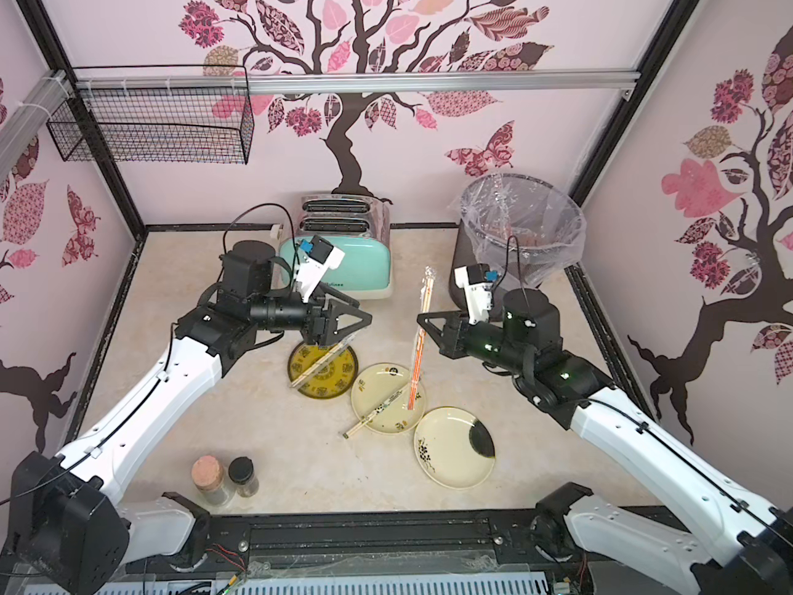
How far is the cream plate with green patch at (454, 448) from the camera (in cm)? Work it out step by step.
Opposite edges: (454, 406), (454, 489)
Real span ≈ 14.9 cm
Apparent span = 489 - 406 = 83 px
Focal length ≈ 450 px
Distance from the camera = focal length · real span / apparent span = 450 · 14.9 / 83 = 80.8 cm
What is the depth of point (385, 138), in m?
1.085
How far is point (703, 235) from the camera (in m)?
0.815
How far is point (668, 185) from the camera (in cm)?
90.6
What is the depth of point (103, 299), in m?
1.077
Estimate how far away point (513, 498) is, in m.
0.811
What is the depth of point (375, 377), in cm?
92.0
